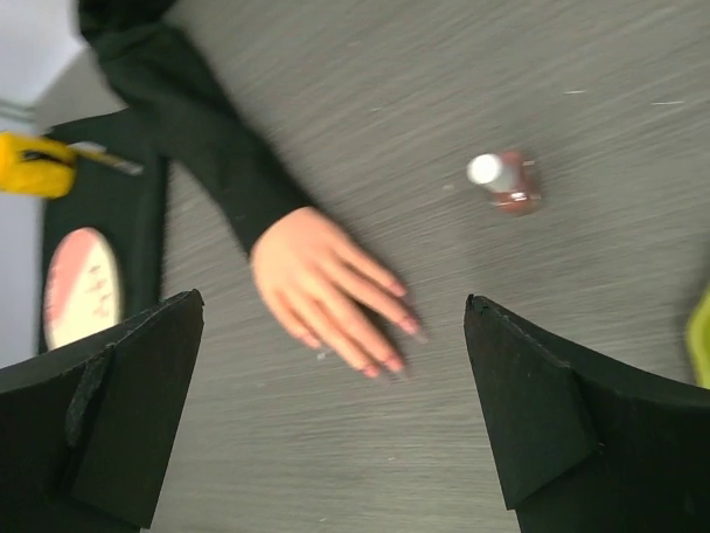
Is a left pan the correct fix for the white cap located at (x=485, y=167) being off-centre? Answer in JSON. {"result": "no"}
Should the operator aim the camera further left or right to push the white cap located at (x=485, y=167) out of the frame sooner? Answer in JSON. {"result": "left"}
